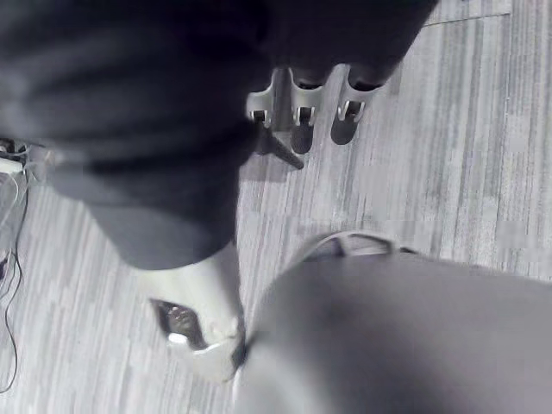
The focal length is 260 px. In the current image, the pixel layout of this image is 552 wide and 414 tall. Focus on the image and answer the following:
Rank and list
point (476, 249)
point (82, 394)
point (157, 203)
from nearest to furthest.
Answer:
point (157, 203)
point (476, 249)
point (82, 394)

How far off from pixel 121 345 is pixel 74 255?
51.4cm

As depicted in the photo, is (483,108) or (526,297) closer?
(526,297)

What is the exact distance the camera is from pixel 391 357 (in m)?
0.124

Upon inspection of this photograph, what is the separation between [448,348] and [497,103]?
2.305ft

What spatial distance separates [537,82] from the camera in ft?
1.747

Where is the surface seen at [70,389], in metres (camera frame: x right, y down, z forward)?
(-0.783, 0.686, 1.015)

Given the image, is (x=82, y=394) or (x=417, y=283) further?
(x=82, y=394)

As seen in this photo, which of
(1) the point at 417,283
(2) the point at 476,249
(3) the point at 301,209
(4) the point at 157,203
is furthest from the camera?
(3) the point at 301,209

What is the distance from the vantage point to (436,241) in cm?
56.9

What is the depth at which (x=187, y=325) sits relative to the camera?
2.84 inches

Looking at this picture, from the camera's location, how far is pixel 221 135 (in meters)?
0.052

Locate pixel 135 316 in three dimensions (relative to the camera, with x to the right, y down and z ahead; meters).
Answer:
(-0.475, 0.358, 0.934)

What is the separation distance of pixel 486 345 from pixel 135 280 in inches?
41.77

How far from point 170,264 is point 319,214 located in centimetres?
66.1

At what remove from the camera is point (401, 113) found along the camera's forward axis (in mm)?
651

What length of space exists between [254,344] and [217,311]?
97mm

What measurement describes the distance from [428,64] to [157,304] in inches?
32.21

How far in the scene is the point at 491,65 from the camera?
578mm

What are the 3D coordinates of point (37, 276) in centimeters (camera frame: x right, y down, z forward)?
(-115.4, 30.0, 129.2)

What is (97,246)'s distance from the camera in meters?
1.117

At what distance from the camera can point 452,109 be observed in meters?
0.600

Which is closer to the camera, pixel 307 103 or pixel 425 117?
pixel 307 103
